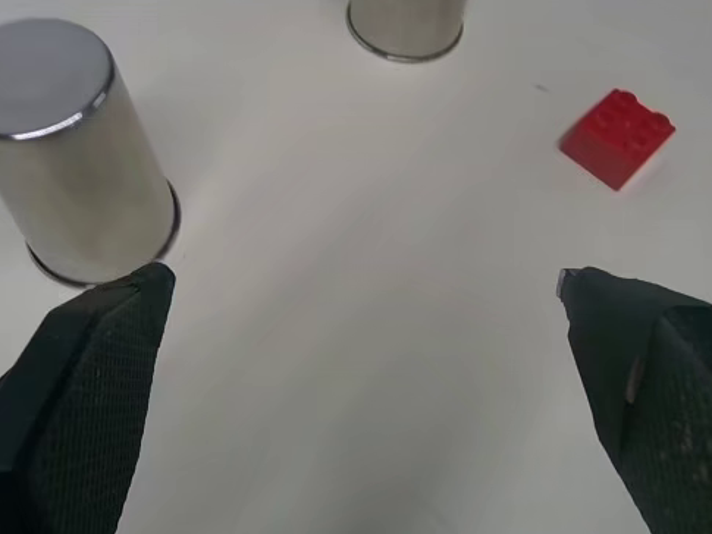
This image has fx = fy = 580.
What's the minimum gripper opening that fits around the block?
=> approximately 3.6 cm
